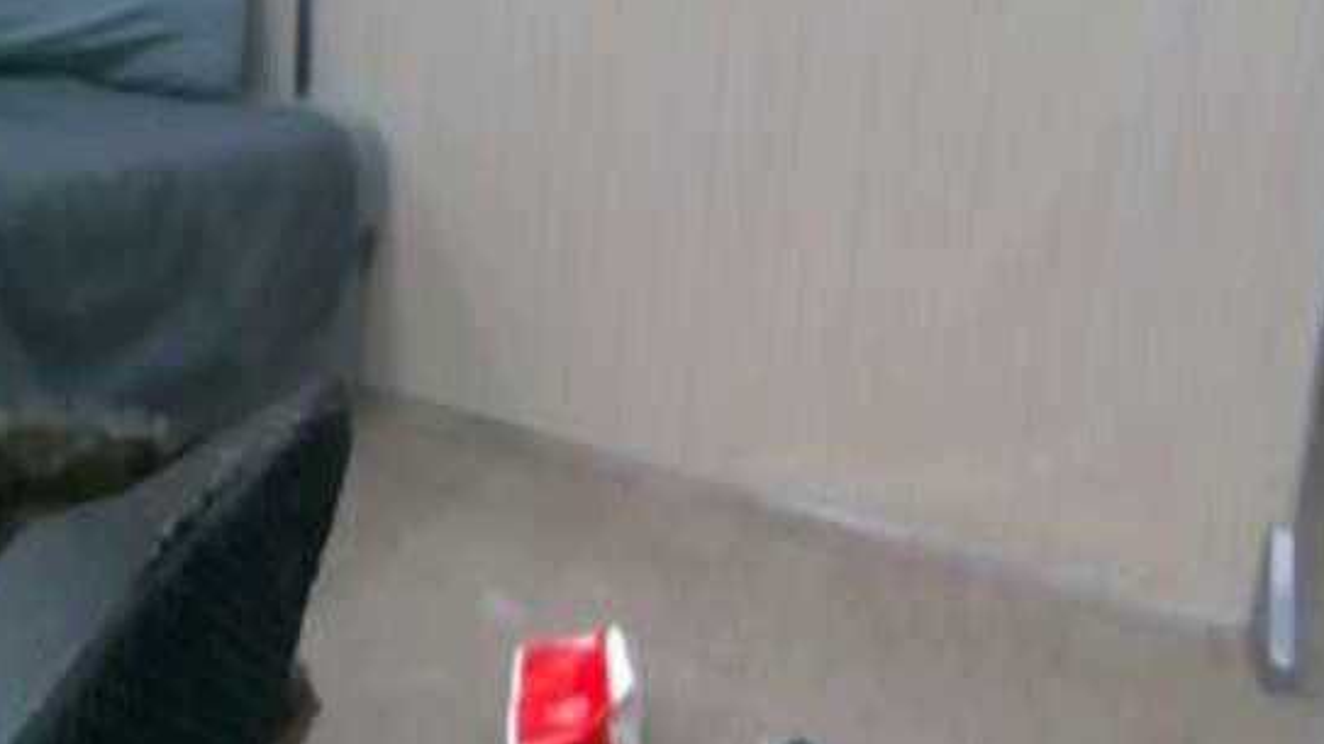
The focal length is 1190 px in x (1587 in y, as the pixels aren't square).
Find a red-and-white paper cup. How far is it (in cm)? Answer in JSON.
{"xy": [576, 723], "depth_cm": 95.2}
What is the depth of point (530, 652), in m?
1.034
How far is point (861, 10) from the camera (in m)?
1.440
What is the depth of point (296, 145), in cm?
140.3
